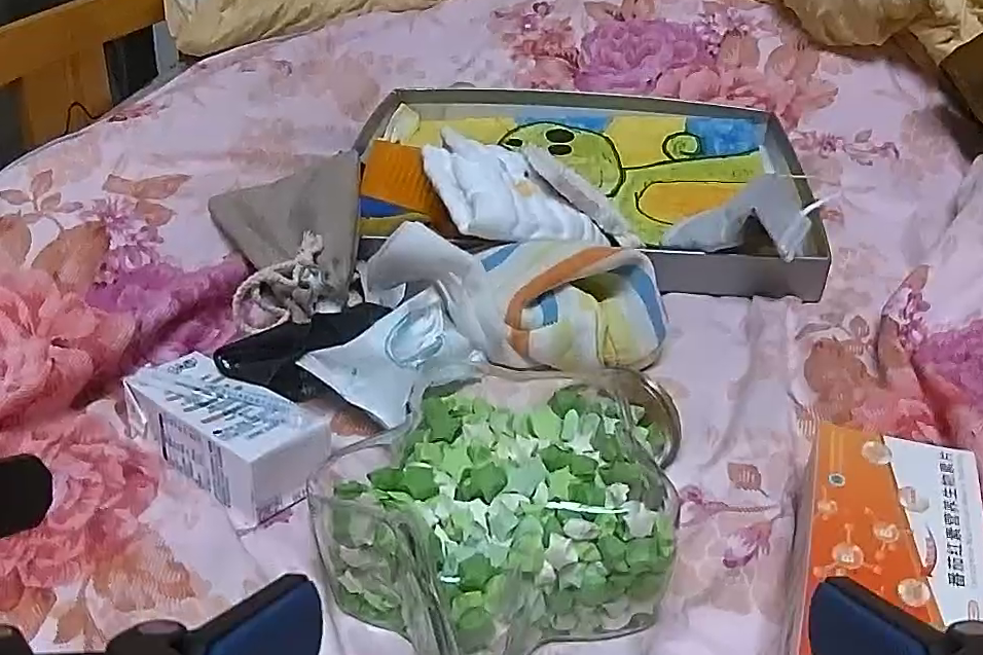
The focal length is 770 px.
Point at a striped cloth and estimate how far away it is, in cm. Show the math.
Location: (536, 303)
Edge pixels: (364, 282), (666, 319)
Size in pixels = sqrt((666 - 364)**2 + (319 - 282)**2) = 304 px
True size ~ 16.1 cm
Depth = focal length * true size / size in pixels = 770 * 16.1 / 304 = 40.8 cm
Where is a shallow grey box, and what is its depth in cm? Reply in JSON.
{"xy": [764, 271], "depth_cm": 48.1}
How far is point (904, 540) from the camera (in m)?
0.27
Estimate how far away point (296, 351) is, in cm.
36.3
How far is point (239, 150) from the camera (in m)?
0.52
